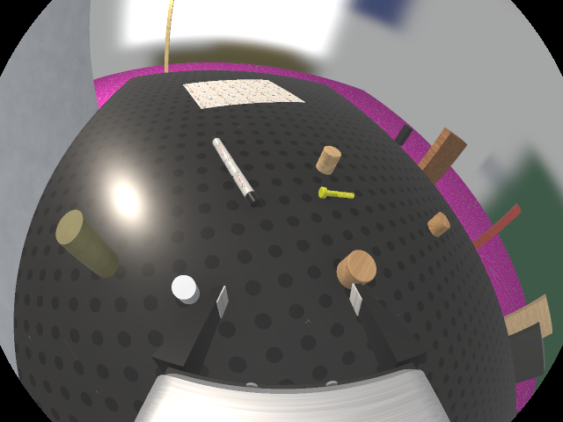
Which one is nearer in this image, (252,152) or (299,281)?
(299,281)

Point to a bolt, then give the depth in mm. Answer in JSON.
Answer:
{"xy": [333, 194], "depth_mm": 252}

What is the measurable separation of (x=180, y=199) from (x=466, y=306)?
1.536 ft

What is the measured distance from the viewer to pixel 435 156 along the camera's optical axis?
1082 millimetres

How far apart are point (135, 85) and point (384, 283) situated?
2.557 feet

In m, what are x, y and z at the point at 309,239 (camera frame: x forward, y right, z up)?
(0.210, 0.030, -0.031)

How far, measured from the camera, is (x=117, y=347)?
91 millimetres

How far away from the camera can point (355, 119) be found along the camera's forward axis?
1.705 ft

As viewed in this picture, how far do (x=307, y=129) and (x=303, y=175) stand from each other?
0.156m

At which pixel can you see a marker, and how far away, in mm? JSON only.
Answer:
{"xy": [237, 173], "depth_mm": 228}

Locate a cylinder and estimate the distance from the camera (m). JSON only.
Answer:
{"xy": [356, 269], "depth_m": 0.171}

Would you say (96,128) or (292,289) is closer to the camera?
(292,289)

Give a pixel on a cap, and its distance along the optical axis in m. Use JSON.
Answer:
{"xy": [186, 289], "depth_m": 0.128}

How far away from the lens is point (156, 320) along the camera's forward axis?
121 mm

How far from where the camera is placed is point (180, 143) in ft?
0.852

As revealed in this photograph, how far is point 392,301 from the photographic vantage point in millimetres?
183

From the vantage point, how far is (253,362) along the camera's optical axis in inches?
4.80

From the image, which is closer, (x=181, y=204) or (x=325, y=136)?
(x=181, y=204)

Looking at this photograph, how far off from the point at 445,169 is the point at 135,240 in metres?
2.104

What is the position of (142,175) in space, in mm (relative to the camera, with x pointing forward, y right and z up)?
(206, -183, 47)

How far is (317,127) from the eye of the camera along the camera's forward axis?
397 mm
